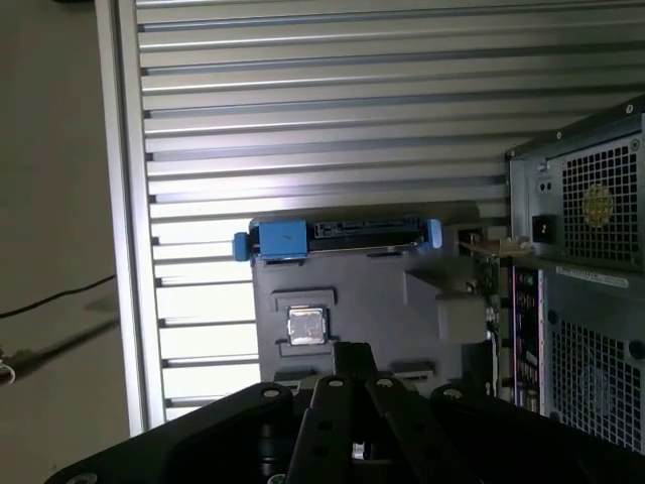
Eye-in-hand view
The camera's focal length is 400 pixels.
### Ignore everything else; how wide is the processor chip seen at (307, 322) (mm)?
Just about 35 millimetres.

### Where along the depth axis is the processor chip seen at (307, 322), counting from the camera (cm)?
Around 36.3 centimetres.

